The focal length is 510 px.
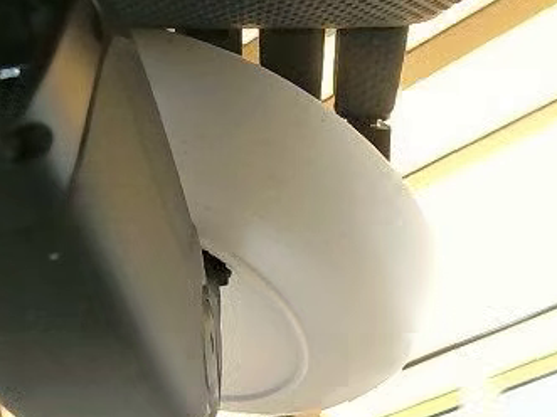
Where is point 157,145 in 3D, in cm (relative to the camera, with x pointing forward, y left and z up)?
(6.9, 1.7, 0.9)

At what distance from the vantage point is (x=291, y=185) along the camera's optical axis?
10.9cm

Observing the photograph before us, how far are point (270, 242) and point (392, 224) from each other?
2.9cm

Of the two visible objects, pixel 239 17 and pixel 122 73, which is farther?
pixel 239 17

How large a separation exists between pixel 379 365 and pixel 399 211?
4.3cm

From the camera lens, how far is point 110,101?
0.180ft

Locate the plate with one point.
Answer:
(290, 231)

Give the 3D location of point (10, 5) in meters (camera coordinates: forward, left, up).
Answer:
(0.046, 0.025, 0.019)

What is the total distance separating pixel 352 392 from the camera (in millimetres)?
142

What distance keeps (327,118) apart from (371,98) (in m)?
0.045

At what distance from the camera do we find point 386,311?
12.4cm

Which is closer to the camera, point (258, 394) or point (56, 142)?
point (56, 142)

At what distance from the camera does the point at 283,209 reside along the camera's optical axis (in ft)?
0.361

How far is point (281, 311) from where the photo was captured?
12.1cm

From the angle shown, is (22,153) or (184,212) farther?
(184,212)

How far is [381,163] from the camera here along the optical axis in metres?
0.118

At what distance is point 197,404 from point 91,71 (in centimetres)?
5.5

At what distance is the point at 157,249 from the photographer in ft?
0.209
